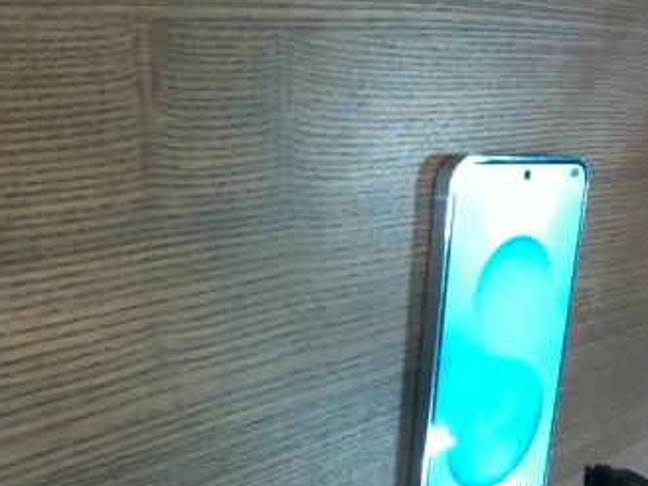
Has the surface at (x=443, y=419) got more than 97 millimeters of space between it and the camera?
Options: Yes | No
Yes
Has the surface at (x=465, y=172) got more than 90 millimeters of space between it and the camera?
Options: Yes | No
Yes
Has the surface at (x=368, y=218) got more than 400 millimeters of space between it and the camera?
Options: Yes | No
No
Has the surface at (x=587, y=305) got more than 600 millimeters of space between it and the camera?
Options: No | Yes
No
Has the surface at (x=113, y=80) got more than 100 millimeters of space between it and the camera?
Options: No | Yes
Yes
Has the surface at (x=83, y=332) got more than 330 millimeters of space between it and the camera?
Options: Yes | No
No
